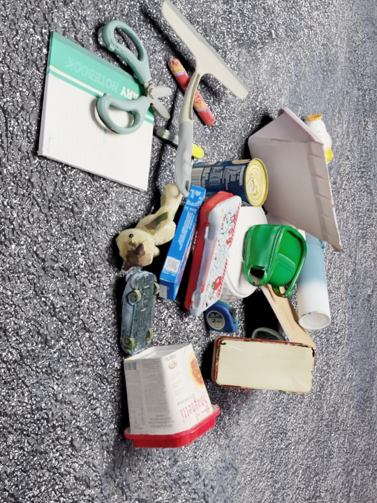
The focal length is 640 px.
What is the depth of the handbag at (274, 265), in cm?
114.0
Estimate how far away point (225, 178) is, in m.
0.983
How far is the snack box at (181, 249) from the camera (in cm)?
96.0
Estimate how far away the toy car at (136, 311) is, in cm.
89.4
